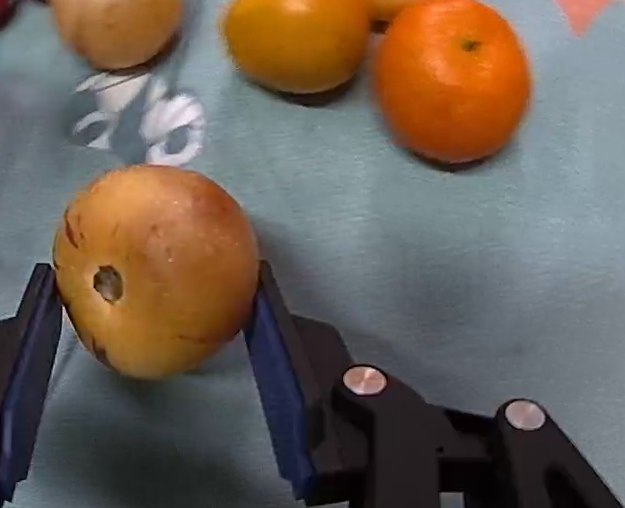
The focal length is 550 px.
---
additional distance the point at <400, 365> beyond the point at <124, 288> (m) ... 0.044
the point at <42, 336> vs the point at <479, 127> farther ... point at <479, 127>
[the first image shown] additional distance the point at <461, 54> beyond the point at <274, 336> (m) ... 0.027
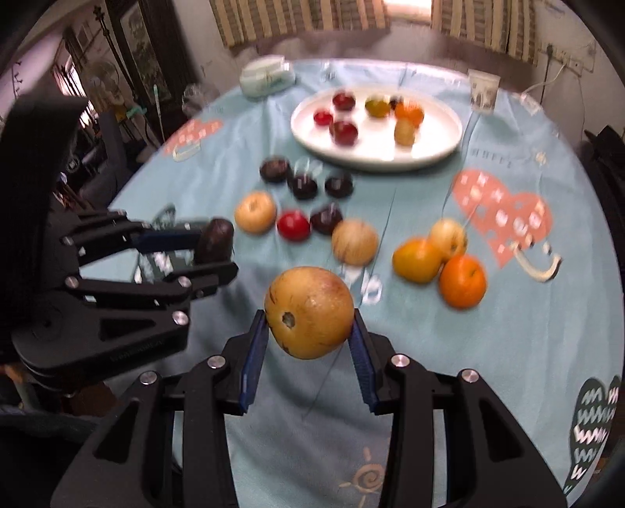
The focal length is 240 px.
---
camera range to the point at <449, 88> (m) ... 0.385
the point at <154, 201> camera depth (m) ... 0.335
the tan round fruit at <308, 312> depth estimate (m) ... 0.098
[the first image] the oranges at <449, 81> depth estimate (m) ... 0.128
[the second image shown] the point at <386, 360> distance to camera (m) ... 0.082
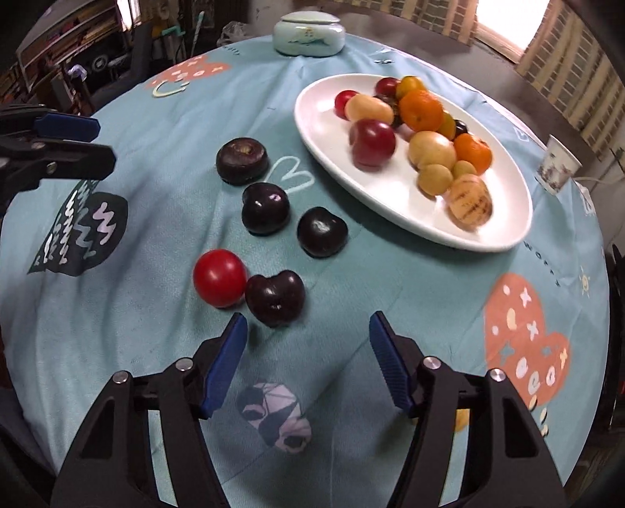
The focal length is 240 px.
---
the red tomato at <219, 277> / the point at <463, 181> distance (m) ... 0.177
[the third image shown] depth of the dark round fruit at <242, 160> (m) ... 0.165
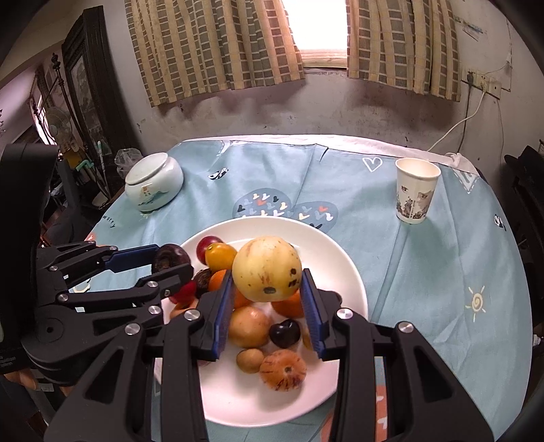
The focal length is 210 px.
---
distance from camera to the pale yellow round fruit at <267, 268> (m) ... 0.100
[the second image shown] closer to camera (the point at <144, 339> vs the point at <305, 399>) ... point at <144, 339>
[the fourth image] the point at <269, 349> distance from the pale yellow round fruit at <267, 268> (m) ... 0.138
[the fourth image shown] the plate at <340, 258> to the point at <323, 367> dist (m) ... 0.121
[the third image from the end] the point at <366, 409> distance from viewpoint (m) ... 0.150
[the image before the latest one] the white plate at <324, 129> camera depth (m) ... 0.201
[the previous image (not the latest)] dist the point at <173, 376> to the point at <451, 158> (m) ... 0.232
